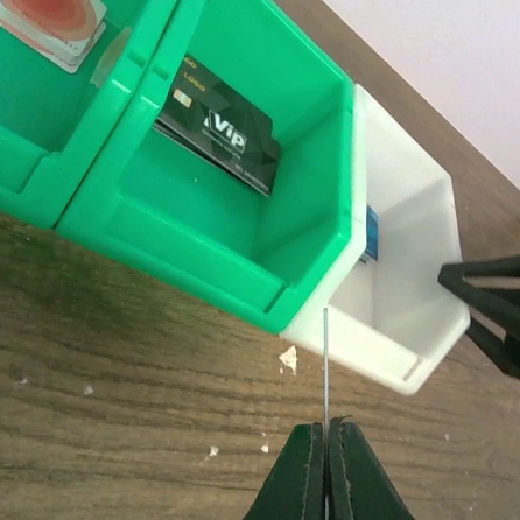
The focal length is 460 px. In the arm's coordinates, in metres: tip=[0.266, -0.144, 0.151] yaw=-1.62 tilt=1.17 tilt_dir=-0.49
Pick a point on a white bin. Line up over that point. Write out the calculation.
White bin: at (395, 323)
Where the gripper would land: (78, 502)
Gap right in the image: about 0.179 m
Gap up in the image: about 0.129 m
Image right, in the arm's axes = (cos(yaw), sin(yaw)) = (cos(-1.62), sin(-1.62)) = (-0.049, -0.999)
Image up, in the arm's axes = (-sin(yaw), cos(yaw)) = (0.999, -0.049)
Move = gap right * image right + gap up * image up = 0.179 * (-0.049, -0.999) + 0.129 * (0.999, -0.049) = (0.120, -0.185) m
New position = tip + move = (0.266, -0.144) + (0.120, -0.185) = (0.386, -0.329) m
Distance to move = sqrt(0.120^2 + (-0.185)^2) = 0.221 m
Already lined up (within 0.02 m)? 0.221 >= 0.02, so no
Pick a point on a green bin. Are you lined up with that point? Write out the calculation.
Green bin: at (128, 215)
Where the gripper would land: (78, 502)
Gap right in the image: about -0.027 m, ignoring height (the point only appears right of the landing spot because of the viewpoint)
Gap up in the image: about 0.097 m
Image right, in the arm's axes = (cos(yaw), sin(yaw)) = (cos(-1.62), sin(-1.62)) = (-0.049, -0.999)
Image up, in the arm's axes = (-sin(yaw), cos(yaw)) = (0.999, -0.049)
Move = gap right * image right + gap up * image up = -0.027 * (-0.049, -0.999) + 0.097 * (0.999, -0.049) = (0.098, 0.022) m
New position = tip + move = (0.266, -0.144) + (0.098, 0.022) = (0.364, -0.122) m
Distance to move = sqrt(0.098^2 + 0.022^2) = 0.100 m
Lined up (within 0.02 m)? 0.100 >= 0.02, so no
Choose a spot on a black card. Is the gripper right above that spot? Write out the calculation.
Black card: at (204, 116)
Where the gripper would land: (78, 502)
Gap right in the image: about 0.008 m
Gap up in the image: about 0.211 m
Image right, in the arm's axes = (cos(yaw), sin(yaw)) = (cos(-1.62), sin(-1.62)) = (-0.049, -0.999)
Image up, in the arm's axes = (-sin(yaw), cos(yaw)) = (0.999, -0.049)
Move = gap right * image right + gap up * image up = 0.008 * (-0.049, -0.999) + 0.211 * (0.999, -0.049) = (0.210, -0.018) m
New position = tip + move = (0.266, -0.144) + (0.210, -0.018) = (0.476, -0.162) m
Distance to move = sqrt(0.210^2 + (-0.018)^2) = 0.211 m
Lined up (within 0.02 m)? 0.211 >= 0.02, so no
